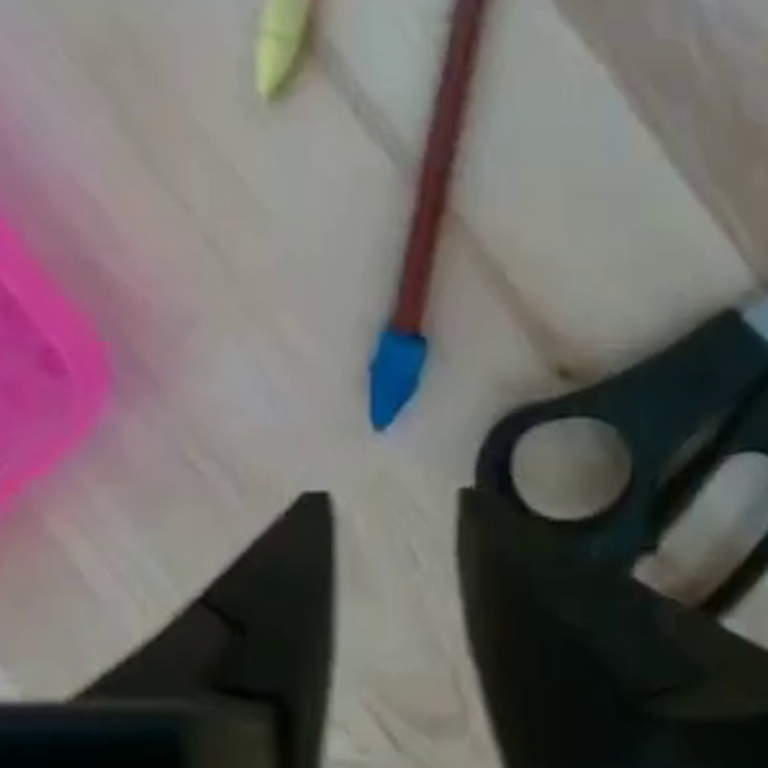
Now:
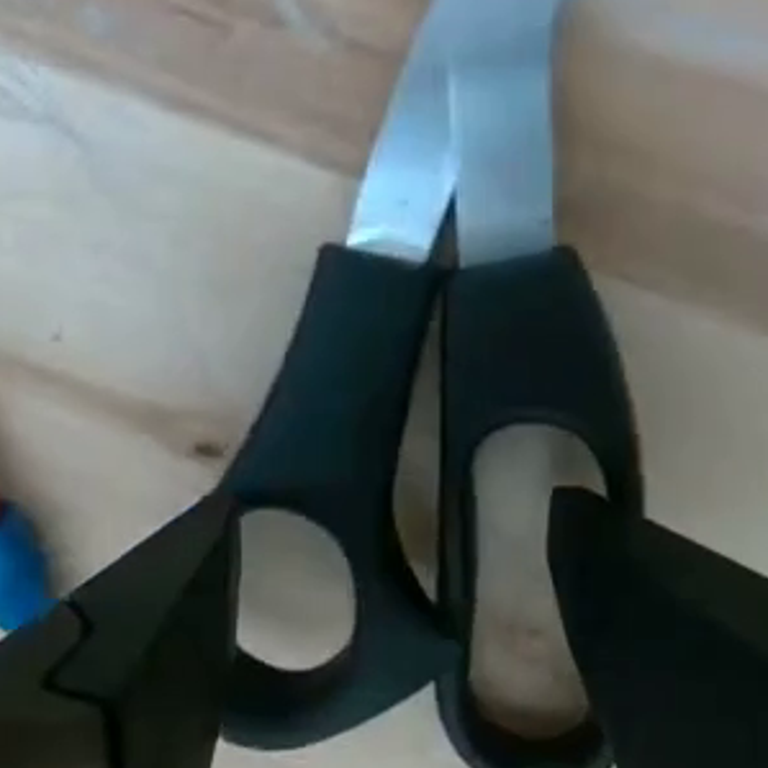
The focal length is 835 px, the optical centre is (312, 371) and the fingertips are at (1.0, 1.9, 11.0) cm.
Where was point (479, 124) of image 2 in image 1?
out of view
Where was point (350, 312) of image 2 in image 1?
[722, 353]
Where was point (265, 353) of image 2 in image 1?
[637, 339]
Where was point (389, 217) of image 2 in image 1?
out of view
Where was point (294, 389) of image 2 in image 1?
[649, 374]
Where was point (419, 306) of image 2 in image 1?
[758, 370]
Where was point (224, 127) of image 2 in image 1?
[713, 215]
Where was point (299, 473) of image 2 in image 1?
[630, 419]
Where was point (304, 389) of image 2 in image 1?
[656, 377]
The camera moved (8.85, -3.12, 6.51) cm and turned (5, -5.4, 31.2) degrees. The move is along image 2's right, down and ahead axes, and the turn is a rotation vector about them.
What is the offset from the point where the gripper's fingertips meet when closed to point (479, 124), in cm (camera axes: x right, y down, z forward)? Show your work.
Same point in image 1: out of view, so can't triangulate
Depth by eye ≈ 9.9 cm
Right of the camera = (x - centre x) · depth / focal length = (479 - 312) · 9.9 / 835 = 2.0 cm
Down from the camera = (y - centre y) · depth / focal length = (124 - 371) · 9.9 / 835 = -2.9 cm
Offset = (right, down, depth) - fingertips = (2.0, -2.9, 9.9) - (1.0, 1.9, 11.0) = (1.0, -4.8, -1.1) cm
Between the fingers? no
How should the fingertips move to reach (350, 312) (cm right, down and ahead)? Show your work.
Same point in image 1: (722, 353)
Lens distortion: small
Without the rotation = (722, 353) rotated by (-5, 5.4, -31.2) degrees = (763, 183)
Parallax in x = 763 - 350 = 413 px
Pixels from centre = 763 - 312 = 451 px
Depth = (focal length · move right - pixels from centre · move ahead) / parallax = (835 · 8.85 - 451 · 6.51) / 413 = (7389.75 - 2936.01) / 413 = 4453.74 / 413 = 10.8 cm
Right of the camera = (x - centre x) · depth / focal length = (350 - 312) · 10.8 / 835 = 0.5 cm
Down from the camera = (y - centre y) · depth / focal length = (312 - 371) · 10.8 / 835 = -0.8 cm
Offset = (right, down, depth) - fingertips = (0.5, -0.8, 10.8) - (1.0, 1.9, 11.0) = (-0.5, -2.7, -0.2) cm
Between the fingers? no
